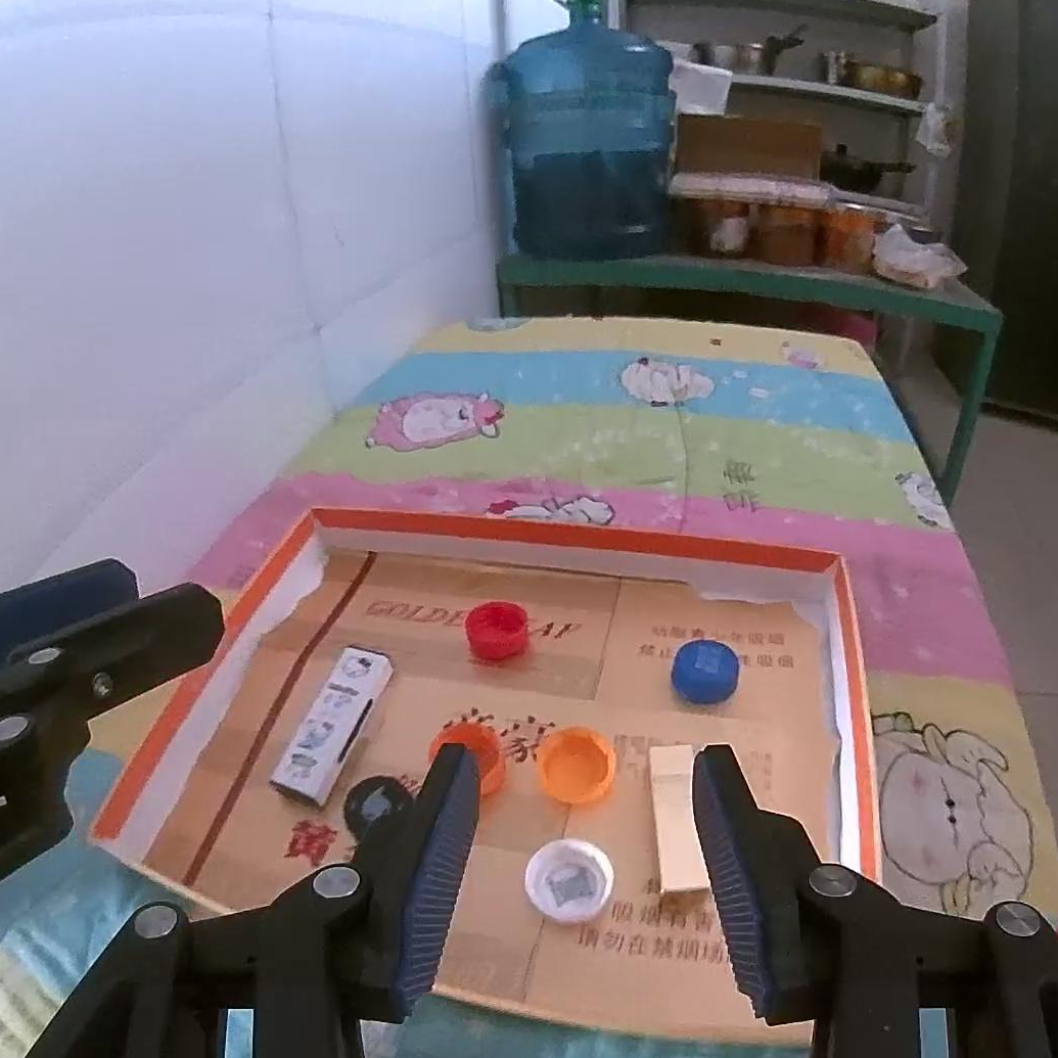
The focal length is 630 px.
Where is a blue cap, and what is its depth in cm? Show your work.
Location: (705, 670)
Endpoints: (701, 706), (709, 637)
Span in the image = √((709 - 701)² + (706 - 637)²) = 69 px
Actual span ≈ 3.1 cm
Depth = focal length × actual span / span in the image = 630 × 3.1 / 69 = 28.3 cm
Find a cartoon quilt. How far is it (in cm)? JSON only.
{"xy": [664, 429], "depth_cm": 46.7}
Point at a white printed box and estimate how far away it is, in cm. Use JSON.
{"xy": [332, 726], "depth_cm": 25.3}
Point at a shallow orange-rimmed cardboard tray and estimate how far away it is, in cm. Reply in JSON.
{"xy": [838, 613], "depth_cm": 28.6}
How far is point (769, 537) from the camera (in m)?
0.37
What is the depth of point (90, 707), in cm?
9.1
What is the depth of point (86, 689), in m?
0.09
